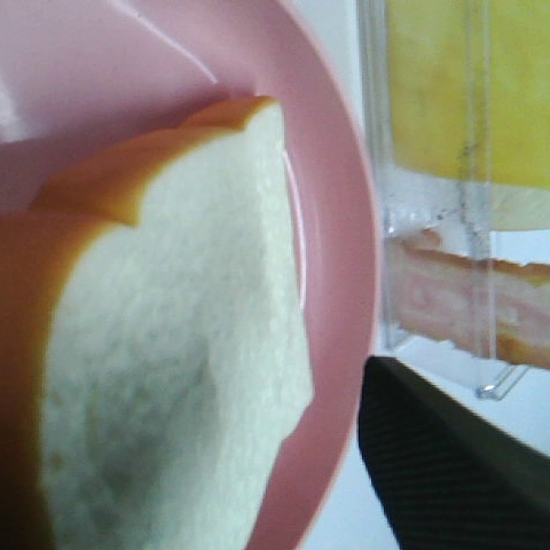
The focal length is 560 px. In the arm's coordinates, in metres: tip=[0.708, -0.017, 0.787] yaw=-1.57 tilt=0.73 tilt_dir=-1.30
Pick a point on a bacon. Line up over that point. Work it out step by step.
Bacon: pixel (496, 308)
Spot straight below the gripper: (72, 337)
Offset right in the picture: about 0.161 m
Offset up in the picture: about -0.008 m (measured in the arm's xy plane; from this camera angle, the point appears above the landing spot)
Picture right, in the arm's axes = (cos(yaw), sin(yaw)) = (cos(-1.57), sin(-1.57)) = (0.001, -1.000)
Picture up, in the arm's axes = (-sin(yaw), cos(yaw)) = (1.000, 0.001)
Move = offset right * picture right + offset up * picture up = 0.161 * (0.001, -1.000) + (-0.008) * (1.000, 0.001) = (-0.008, -0.161) m
Target = tip + move = (0.708, -0.017) + (-0.008, -0.161) = (0.700, -0.178) m
Length of the move = sqrt((-0.008)^2 + (-0.161)^2) = 0.161 m
Lined up already (within 0.02 m)? 0.161 >= 0.02, so no
